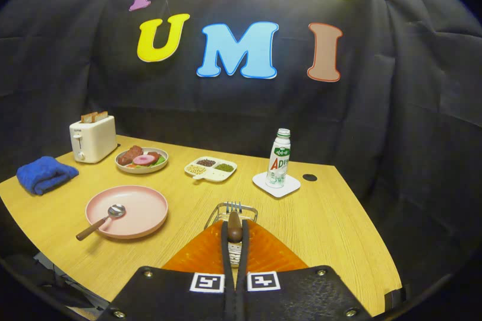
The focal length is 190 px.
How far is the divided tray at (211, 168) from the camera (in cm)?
66.1
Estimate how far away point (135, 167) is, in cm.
59.8
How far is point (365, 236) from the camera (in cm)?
33.3
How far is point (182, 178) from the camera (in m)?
0.61
